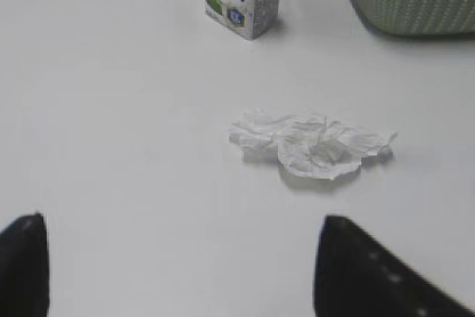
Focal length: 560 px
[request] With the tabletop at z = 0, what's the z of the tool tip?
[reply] 24.0 cm.
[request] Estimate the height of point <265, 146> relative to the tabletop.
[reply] 1.7 cm.
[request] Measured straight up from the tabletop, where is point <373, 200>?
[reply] 0.0 cm.
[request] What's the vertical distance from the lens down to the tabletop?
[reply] 35.0 cm.
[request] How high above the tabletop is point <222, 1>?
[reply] 2.7 cm.
